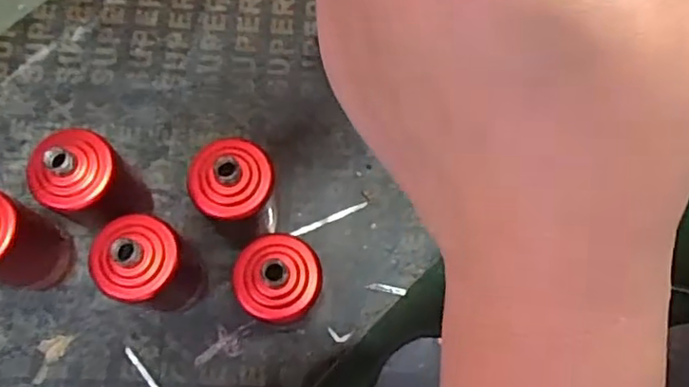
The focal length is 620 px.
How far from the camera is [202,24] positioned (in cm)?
81.7

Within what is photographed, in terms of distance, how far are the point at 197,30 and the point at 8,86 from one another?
248 millimetres

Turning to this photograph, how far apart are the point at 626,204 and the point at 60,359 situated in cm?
71.6

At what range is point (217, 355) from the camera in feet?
2.309

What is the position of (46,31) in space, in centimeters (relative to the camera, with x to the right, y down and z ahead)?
(-38.7, -21.0, 80.2)

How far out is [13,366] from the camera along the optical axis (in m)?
0.696

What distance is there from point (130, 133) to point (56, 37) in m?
0.167

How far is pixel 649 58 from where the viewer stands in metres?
0.112

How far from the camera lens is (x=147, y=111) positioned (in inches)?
30.70

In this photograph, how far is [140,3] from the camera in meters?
0.822

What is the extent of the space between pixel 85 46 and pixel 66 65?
0.035 m

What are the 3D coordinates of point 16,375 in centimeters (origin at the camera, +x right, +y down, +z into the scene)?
(-36.8, 20.4, 69.3)

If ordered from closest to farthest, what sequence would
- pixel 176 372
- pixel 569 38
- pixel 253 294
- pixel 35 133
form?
pixel 569 38 < pixel 253 294 < pixel 176 372 < pixel 35 133

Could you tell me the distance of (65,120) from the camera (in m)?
0.773

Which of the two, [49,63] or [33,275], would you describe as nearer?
[33,275]

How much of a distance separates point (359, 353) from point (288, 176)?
228mm

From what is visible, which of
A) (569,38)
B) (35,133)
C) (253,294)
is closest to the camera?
(569,38)

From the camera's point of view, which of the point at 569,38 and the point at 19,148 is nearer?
the point at 569,38

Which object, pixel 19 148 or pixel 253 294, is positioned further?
pixel 19 148

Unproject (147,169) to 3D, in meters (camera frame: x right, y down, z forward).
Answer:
(-0.243, -0.030, 0.760)

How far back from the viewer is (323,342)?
711mm

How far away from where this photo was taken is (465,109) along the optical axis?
11.8 centimetres

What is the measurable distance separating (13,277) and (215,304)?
22.5 cm
